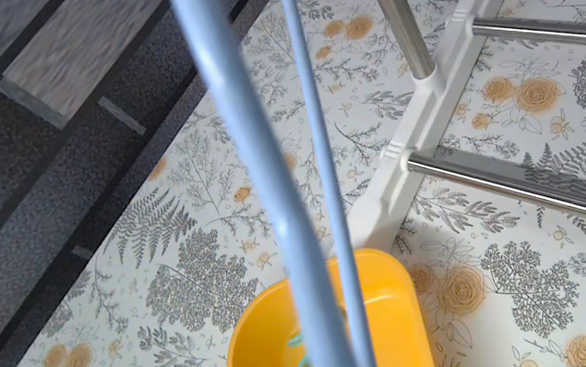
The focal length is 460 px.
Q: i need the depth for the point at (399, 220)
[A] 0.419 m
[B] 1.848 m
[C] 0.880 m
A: [A] 0.419 m
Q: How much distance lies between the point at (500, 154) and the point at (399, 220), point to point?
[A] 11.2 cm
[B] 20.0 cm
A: [A] 11.2 cm
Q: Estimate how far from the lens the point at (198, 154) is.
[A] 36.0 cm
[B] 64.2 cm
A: [B] 64.2 cm
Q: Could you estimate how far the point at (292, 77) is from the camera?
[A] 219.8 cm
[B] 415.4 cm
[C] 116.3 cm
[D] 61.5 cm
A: [D] 61.5 cm
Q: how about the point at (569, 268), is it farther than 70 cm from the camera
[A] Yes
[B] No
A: [B] No
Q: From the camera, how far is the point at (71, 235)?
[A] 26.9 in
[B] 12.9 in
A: [A] 26.9 in
